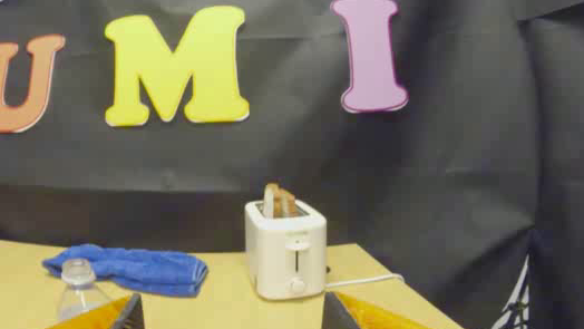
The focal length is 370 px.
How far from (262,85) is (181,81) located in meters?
0.198

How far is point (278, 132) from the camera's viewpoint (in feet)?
2.654

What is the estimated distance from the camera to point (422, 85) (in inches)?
30.88

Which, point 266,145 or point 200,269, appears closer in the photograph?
point 200,269

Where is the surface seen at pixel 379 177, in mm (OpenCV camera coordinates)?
(207, 37, 825)

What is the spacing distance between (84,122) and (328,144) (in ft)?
2.034

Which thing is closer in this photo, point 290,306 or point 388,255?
point 290,306

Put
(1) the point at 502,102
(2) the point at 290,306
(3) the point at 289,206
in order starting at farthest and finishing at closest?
(1) the point at 502,102 > (3) the point at 289,206 > (2) the point at 290,306

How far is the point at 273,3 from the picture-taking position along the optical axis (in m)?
0.798

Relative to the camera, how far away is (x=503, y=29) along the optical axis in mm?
750

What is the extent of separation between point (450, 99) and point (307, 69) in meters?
0.354

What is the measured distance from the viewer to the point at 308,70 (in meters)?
0.793

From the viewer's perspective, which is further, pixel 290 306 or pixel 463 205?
pixel 463 205

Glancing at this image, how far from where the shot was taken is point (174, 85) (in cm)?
80.6

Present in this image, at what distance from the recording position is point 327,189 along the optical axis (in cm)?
83.3

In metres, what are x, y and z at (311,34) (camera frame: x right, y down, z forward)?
(0.054, -0.346, 0.794)

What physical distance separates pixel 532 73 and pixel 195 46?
0.875 meters

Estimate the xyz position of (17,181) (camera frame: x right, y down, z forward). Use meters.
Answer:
(-0.772, 0.070, 0.796)

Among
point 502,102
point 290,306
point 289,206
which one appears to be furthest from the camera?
point 502,102

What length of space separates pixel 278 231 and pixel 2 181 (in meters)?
0.842

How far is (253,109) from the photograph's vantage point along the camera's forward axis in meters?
0.809

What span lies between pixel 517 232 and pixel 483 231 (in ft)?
0.363

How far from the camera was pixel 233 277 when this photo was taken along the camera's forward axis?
0.717 metres
